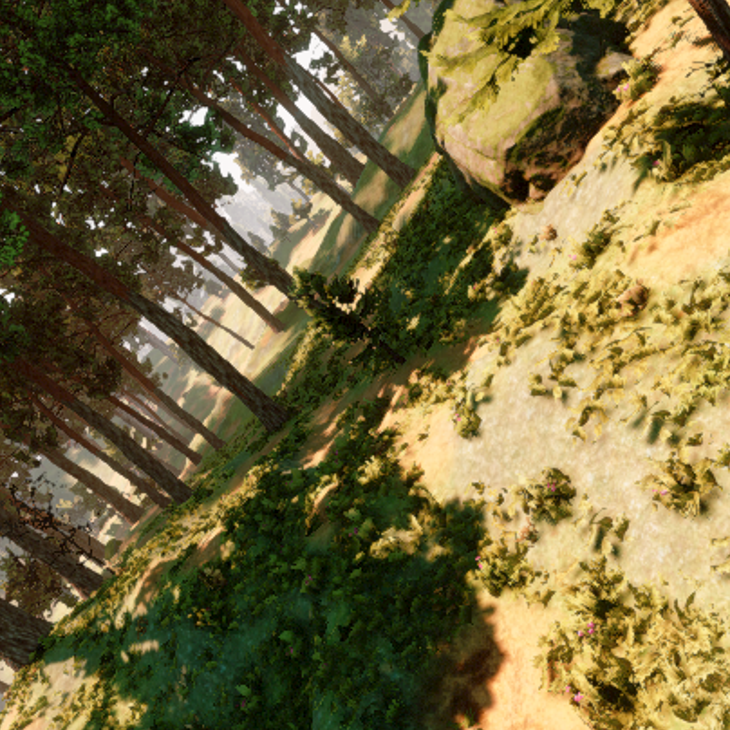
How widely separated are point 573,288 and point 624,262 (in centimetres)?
74

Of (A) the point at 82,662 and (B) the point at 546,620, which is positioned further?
(A) the point at 82,662

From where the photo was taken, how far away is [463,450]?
31.7ft

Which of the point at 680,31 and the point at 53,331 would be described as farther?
the point at 53,331

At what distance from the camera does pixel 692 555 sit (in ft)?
19.9

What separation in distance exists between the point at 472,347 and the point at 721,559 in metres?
7.09

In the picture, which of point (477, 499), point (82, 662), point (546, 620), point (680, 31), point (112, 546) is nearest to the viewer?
point (546, 620)

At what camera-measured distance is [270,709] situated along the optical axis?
10940mm

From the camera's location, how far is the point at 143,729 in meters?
12.5

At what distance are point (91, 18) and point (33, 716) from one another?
19.0 metres

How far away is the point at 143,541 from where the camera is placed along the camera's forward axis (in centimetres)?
2738

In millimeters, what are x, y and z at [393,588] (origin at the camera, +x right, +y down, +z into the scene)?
(380, 3535, 9313)

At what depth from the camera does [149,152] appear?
19.7 metres

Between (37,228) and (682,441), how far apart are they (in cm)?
1879

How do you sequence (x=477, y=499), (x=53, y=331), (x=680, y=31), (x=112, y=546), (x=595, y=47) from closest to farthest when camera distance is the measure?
(x=477, y=499), (x=680, y=31), (x=595, y=47), (x=53, y=331), (x=112, y=546)

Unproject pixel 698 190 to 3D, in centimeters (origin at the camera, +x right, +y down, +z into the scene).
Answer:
(415, -222, 788)

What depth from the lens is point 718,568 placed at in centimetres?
575

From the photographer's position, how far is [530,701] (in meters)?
7.04

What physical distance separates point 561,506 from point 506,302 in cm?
533

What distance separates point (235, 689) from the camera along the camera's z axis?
1173 cm

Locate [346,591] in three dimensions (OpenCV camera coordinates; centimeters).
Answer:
(-38, 375, 963)

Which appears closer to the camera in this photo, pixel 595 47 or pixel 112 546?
pixel 595 47

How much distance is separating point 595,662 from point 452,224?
11.8 meters
